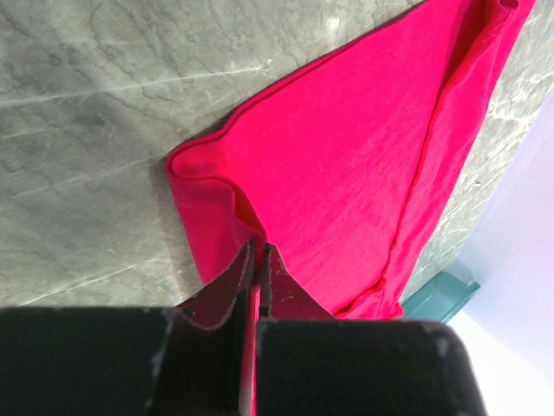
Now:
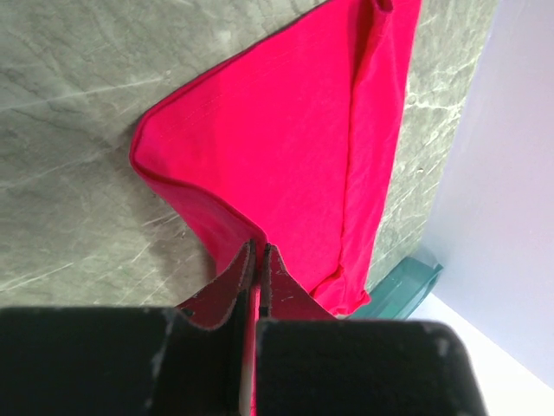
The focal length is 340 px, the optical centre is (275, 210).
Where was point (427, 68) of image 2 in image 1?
[513, 75]
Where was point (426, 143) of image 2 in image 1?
[490, 156]
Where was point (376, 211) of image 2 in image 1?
[430, 223]
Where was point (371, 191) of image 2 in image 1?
[430, 204]
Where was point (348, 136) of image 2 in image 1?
[423, 144]
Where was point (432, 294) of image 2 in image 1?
[462, 311]
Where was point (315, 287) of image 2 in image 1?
[354, 298]
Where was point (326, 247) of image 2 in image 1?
[374, 259]
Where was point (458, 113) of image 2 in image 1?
[527, 126]
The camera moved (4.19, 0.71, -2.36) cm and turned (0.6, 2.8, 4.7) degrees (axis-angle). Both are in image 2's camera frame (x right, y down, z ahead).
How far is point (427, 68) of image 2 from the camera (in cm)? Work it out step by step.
Match in image 1: (513, 75)
Lens distortion: small
Corrected for the turn = (513, 75) rotated by (-0.6, -2.8, -4.7) degrees = (477, 66)
Shift in x = 477 - 427 = 50 px
Pixels from centre = 477 - 275 = 202 px
Depth = (focal length × move right - pixels from centre × move ahead) / shift = (340 × 4.19 - 202 × (-2.36)) / 50 = (1424.6 - (-476.72)) / 50 = 1901.32 / 50 = 38.0 cm
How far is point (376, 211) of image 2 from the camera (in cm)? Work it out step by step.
Match in image 1: (430, 223)
Lens distortion: small
Corrected for the turn = (430, 223) rotated by (-0.6, -2.8, -4.7) degrees = (411, 214)
Shift in x = 411 - 376 = 35 px
Pixels from centre = 411 - 275 = 136 px
Depth = (focal length × move right - pixels from centre × move ahead) / shift = (340 × 4.19 - 136 × (-2.36)) / 35 = (1424.6 - (-320.96)) / 35 = 1745.56 / 35 = 49.9 cm
